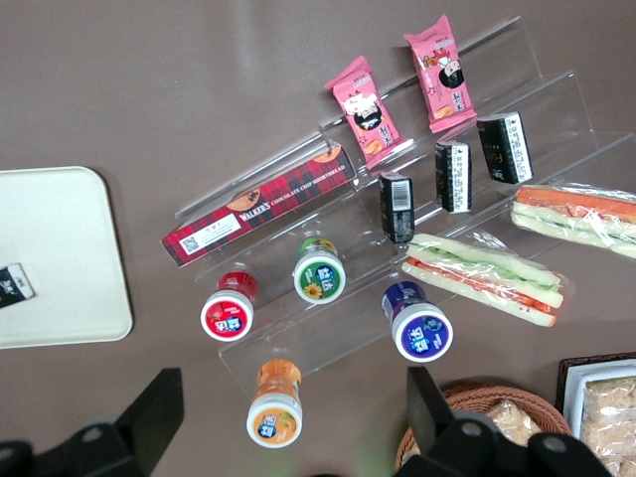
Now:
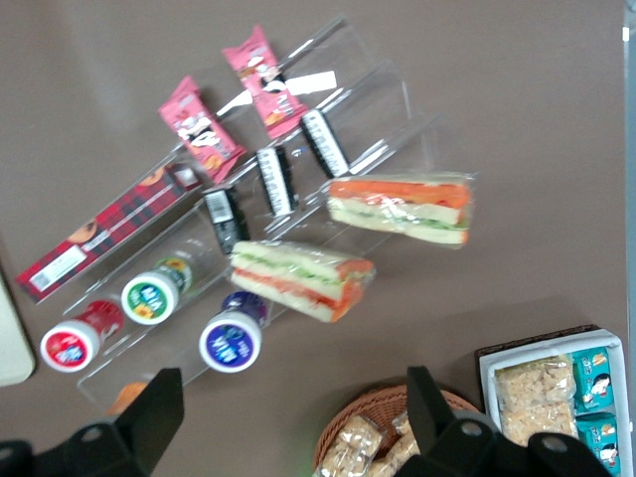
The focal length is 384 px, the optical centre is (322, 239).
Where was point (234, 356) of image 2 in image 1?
[426, 347]
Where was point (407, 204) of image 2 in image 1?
[622, 222]
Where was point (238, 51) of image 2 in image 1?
[422, 39]
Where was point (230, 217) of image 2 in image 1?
[408, 207]
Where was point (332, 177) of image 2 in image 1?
[515, 182]
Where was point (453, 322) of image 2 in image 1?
[548, 331]
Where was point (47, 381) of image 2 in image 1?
[141, 342]
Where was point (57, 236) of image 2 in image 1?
[179, 197]
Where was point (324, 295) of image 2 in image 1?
[538, 300]
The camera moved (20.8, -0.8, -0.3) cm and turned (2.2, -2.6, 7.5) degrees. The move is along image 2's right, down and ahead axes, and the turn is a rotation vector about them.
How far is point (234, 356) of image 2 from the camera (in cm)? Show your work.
Same point in image 1: (426, 347)
Lens distortion: small
Corrected for the turn = (426, 347) rotated by (-2.2, 2.6, -7.5) degrees = (461, 349)
Shift in x = 461 - 234 = 227 px
Pixels from centre = 461 - 322 = 139 px
Depth = (focal length · move right - pixels from centre · move ahead) / shift = (384 · 20.8 - 139 · (-0.3)) / 227 = (7987.2 - (-41.7)) / 227 = 8028.9 / 227 = 35.4 cm
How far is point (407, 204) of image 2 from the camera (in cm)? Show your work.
Same point in image 1: (622, 222)
Lens distortion: small
Corrected for the turn = (622, 222) rotated by (-2.2, 2.6, -7.5) degrees = (646, 195)
Shift in x = 646 - 407 = 239 px
Pixels from centre = 646 - 322 = 324 px
Depth = (focal length · move right - pixels from centre · move ahead) / shift = (384 · 20.8 - 324 · (-0.3)) / 239 = (7987.2 - (-97.2)) / 239 = 8084.4 / 239 = 33.8 cm
